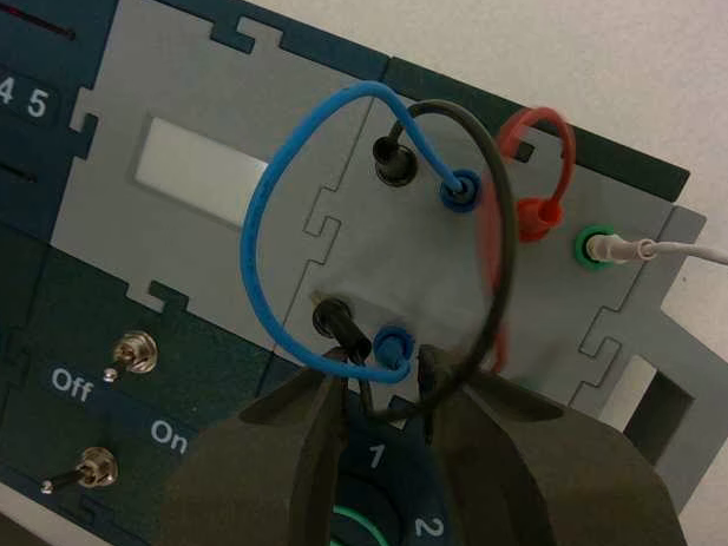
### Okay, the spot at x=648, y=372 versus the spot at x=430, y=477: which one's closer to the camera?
The spot at x=430, y=477

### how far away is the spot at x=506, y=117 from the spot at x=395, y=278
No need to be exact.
0.06 meters

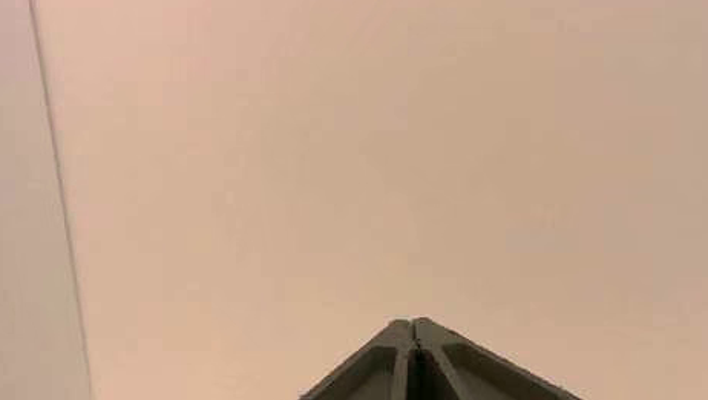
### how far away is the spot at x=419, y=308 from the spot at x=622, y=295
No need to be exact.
0.18 meters

